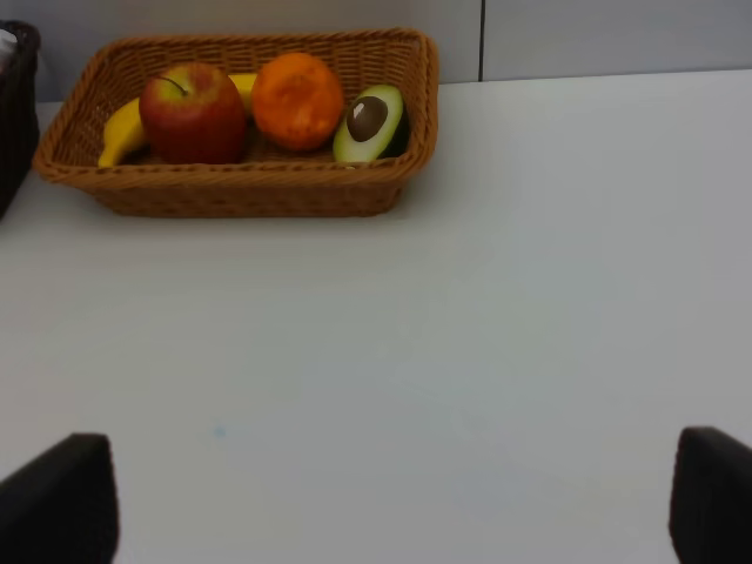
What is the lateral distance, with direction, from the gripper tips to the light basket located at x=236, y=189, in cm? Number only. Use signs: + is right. -10.2
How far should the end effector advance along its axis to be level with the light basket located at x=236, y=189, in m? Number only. 0.401
